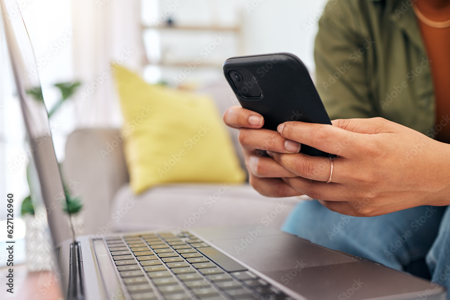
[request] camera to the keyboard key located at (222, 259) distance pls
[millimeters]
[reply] 499
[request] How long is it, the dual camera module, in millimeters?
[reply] 38
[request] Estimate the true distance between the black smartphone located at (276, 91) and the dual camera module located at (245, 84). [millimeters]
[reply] 37
